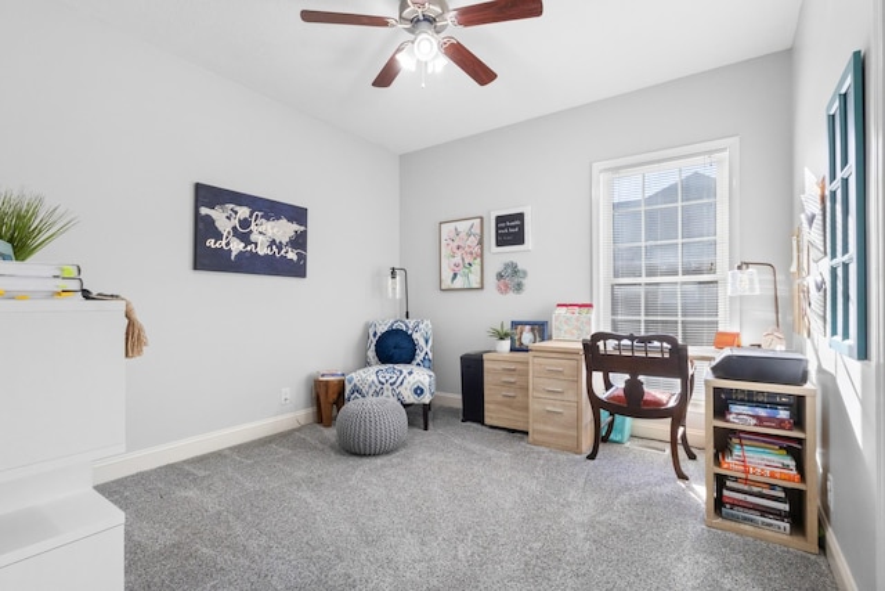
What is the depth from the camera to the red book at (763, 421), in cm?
197.1
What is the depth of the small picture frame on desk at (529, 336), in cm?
375.4
